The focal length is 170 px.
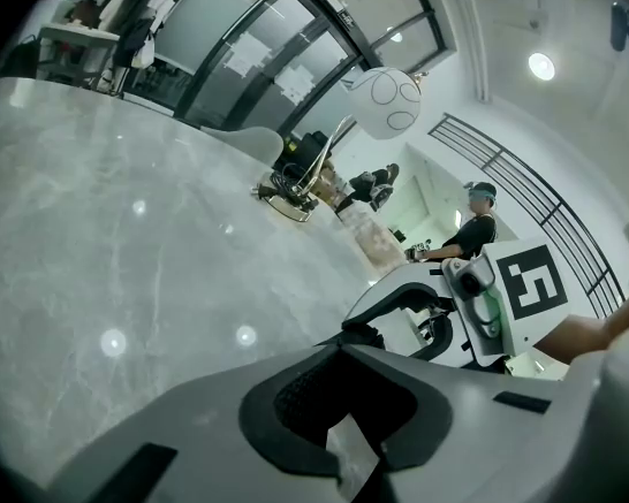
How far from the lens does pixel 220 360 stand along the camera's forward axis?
0.117 meters

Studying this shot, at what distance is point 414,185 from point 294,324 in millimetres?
5311

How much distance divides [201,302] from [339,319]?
18.5 centimetres

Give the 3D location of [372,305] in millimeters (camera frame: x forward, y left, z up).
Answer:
(152, -54, -51)

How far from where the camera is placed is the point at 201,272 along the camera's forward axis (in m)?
0.159

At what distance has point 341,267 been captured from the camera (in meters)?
0.376

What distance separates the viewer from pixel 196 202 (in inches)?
8.43

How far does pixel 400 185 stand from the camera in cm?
411.5

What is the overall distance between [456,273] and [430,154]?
4.066m

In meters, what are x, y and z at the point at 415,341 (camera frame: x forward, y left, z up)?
(0.388, -0.267, -0.243)

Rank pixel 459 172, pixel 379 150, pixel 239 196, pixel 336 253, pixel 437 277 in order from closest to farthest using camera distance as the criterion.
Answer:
pixel 437 277, pixel 239 196, pixel 336 253, pixel 459 172, pixel 379 150

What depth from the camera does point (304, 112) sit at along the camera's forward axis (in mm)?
2456

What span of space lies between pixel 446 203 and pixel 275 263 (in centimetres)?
516.0

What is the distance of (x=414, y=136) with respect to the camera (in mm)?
3048

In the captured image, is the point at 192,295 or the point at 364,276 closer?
the point at 192,295

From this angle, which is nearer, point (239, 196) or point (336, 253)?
point (239, 196)

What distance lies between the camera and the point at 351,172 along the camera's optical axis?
10.995 feet

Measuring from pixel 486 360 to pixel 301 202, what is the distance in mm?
380

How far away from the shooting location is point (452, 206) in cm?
359.6

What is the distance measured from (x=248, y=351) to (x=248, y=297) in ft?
0.187

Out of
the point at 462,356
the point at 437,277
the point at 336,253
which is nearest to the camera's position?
the point at 462,356

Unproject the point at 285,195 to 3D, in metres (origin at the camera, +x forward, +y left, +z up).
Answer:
(0.354, 0.062, 0.117)

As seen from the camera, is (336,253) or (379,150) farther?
(379,150)
